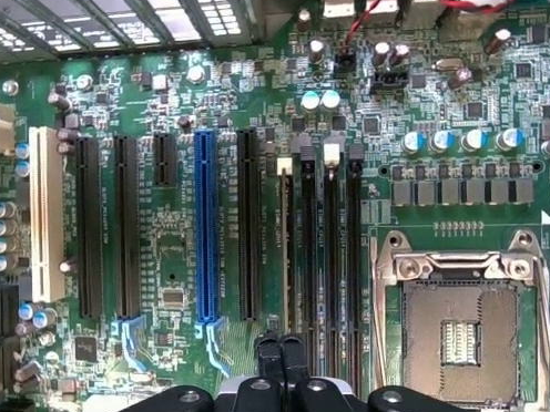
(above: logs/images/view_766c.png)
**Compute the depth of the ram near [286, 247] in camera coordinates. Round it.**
Approximately 0.21 m.

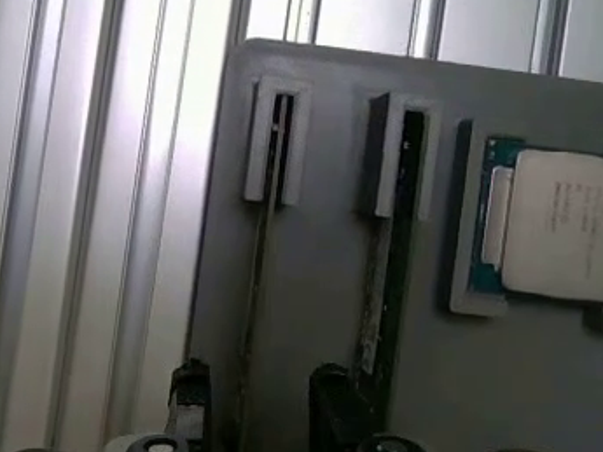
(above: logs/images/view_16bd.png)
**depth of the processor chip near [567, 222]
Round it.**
Approximately 0.21 m.

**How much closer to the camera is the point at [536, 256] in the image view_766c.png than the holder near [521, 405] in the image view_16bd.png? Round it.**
0.03 m.

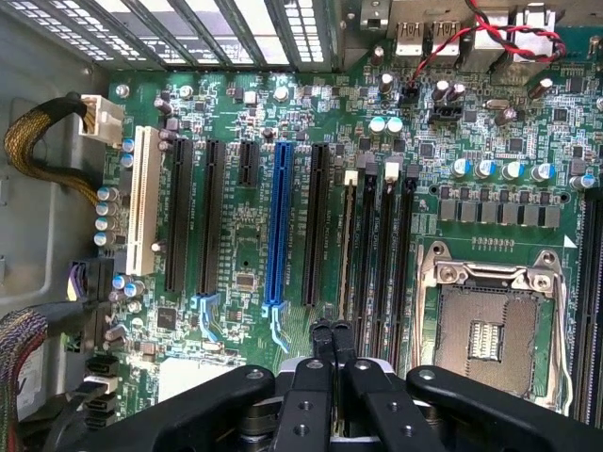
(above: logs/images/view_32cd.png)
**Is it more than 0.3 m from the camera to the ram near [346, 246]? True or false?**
False.

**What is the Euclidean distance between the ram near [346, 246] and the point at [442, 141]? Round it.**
Approximately 0.08 m.

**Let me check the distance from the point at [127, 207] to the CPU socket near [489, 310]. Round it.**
Approximately 0.22 m.

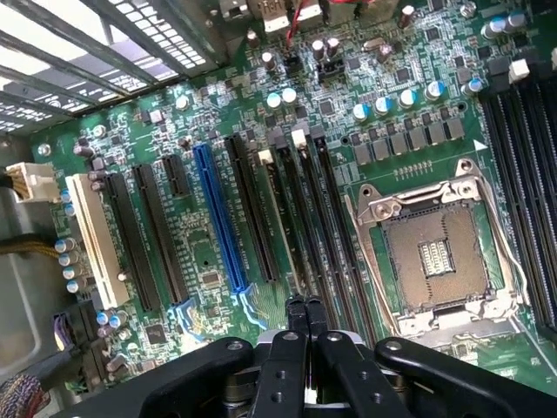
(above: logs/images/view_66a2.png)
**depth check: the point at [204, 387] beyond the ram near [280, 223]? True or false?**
False.

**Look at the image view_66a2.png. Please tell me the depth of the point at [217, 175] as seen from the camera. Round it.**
Approximately 0.21 m.

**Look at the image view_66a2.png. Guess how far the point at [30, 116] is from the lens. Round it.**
Approximately 0.20 m.

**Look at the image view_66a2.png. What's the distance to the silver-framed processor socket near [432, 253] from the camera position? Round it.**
Approximately 0.20 m.

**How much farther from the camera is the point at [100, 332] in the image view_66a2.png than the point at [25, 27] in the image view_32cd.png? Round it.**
0.04 m.

